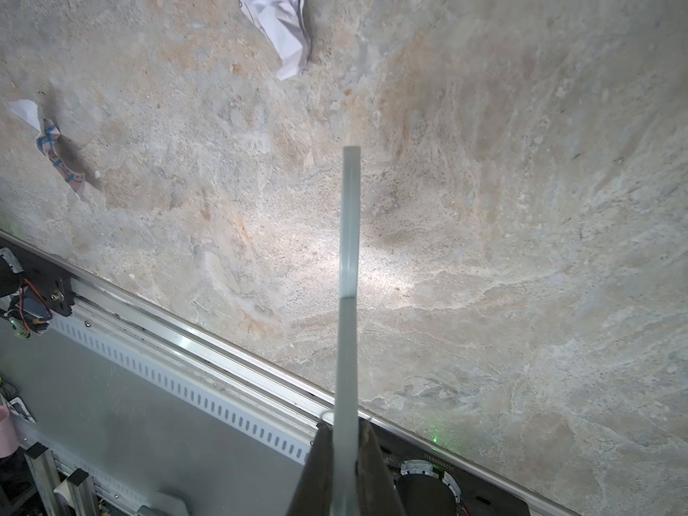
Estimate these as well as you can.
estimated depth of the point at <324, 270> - 27.2 cm
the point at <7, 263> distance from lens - 37.6 cm
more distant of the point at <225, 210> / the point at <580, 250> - the point at <225, 210>
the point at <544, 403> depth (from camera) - 25.1 cm
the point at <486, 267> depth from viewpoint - 23.0 cm
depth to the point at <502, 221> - 21.7 cm
